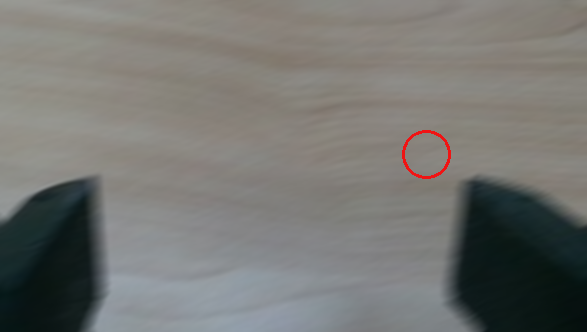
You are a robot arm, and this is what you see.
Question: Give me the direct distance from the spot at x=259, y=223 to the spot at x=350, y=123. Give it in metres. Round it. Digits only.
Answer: 0.04

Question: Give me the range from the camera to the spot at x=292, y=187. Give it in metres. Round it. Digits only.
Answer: 0.15

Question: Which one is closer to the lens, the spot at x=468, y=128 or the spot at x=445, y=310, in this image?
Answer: spot at x=445, y=310

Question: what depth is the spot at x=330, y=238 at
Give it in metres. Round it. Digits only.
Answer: 0.15

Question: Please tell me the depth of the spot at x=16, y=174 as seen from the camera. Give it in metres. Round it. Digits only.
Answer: 0.14

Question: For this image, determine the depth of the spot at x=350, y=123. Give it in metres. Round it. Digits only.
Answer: 0.16

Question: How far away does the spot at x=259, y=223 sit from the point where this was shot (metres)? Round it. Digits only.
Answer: 0.14

